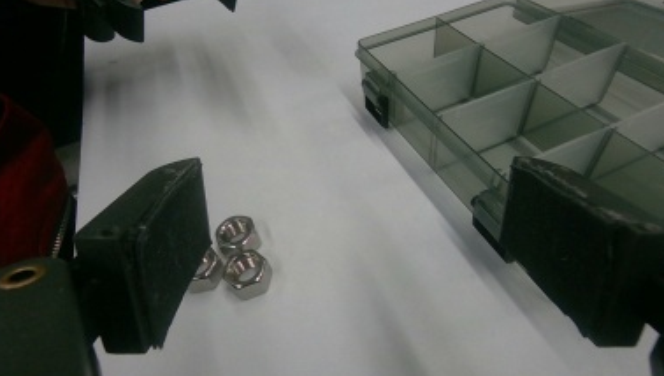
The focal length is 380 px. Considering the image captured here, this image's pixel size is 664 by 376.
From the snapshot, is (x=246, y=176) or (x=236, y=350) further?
(x=246, y=176)

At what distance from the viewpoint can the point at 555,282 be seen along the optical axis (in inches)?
3.31

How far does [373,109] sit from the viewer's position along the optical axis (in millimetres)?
265

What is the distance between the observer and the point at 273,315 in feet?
0.593

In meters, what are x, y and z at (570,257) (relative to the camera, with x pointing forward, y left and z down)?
(0.079, -0.049, 0.014)

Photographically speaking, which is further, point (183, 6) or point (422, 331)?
point (183, 6)

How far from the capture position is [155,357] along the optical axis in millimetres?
174

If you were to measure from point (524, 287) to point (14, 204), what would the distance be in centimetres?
31.7

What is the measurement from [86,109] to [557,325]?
0.373 metres

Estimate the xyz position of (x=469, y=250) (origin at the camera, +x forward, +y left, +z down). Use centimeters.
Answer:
(19.2, -6.9, 3.1)

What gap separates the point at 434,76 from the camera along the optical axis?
24.5 cm

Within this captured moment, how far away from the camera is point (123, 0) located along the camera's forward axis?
0.206 metres

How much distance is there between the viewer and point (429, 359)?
0.159 m

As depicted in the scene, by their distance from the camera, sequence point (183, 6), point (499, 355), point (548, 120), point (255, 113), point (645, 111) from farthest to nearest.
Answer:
point (183, 6) → point (255, 113) → point (548, 120) → point (645, 111) → point (499, 355)

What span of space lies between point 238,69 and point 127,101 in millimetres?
99

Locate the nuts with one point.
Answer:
[239,259]

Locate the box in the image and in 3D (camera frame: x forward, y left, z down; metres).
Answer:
(554,92), at (0.204, -0.119, -0.051)

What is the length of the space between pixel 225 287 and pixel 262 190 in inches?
2.61

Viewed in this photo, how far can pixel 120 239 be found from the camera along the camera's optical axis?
0.210 feet
